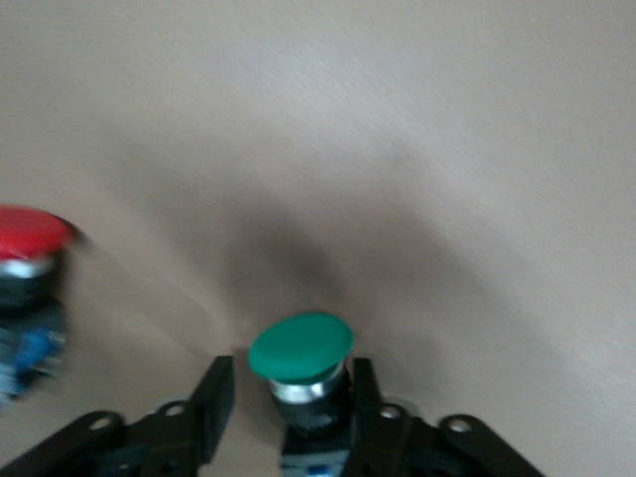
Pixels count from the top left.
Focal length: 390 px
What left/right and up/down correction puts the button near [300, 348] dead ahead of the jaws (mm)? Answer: Right 3 mm, then up 23 mm
